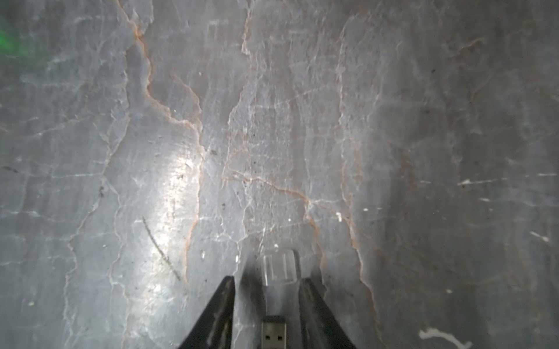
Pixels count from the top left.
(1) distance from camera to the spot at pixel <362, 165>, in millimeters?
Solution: 106
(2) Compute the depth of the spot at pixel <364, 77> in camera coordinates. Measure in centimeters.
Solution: 10.9
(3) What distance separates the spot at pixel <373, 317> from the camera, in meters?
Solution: 0.101
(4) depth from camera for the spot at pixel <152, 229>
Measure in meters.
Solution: 0.108
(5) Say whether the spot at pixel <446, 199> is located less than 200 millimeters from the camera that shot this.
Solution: yes
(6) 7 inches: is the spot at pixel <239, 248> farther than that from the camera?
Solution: no
